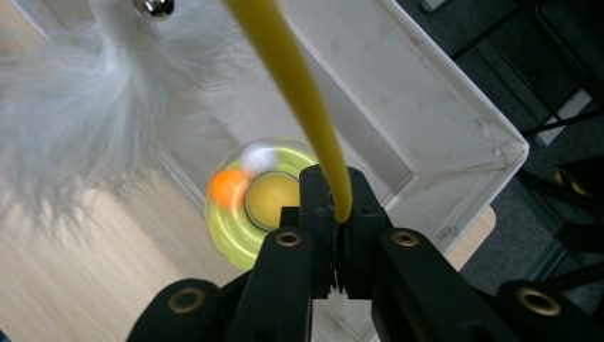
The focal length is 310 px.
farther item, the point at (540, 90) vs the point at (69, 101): The point at (540, 90)
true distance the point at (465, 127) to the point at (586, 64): 143.2 centimeters
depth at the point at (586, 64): 129.2 centimeters
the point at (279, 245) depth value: 7.2 centimeters
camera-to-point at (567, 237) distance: 124.0 centimeters
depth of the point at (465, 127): 35.3 centimeters
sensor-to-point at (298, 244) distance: 7.3 centimeters
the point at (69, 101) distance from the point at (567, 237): 165.0 centimeters
